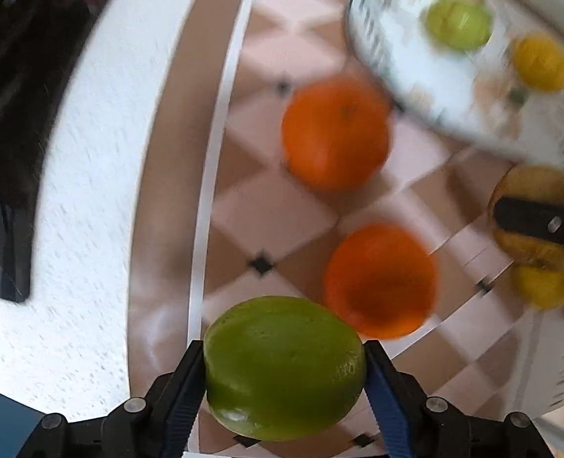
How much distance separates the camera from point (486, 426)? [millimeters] 56 mm
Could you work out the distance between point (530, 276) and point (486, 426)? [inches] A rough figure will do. 7 in
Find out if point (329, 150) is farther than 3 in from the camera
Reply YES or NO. YES
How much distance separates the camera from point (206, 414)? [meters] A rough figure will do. 0.17 m
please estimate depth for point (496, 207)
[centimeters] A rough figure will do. 13 cm
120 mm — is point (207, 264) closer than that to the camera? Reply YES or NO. NO
